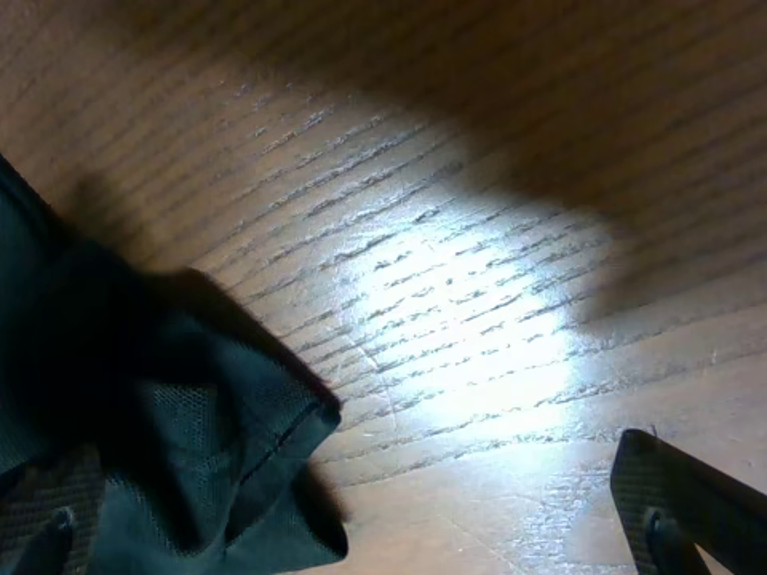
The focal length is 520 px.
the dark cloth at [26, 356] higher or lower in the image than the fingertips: higher
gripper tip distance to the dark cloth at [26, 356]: 7.6 centimeters
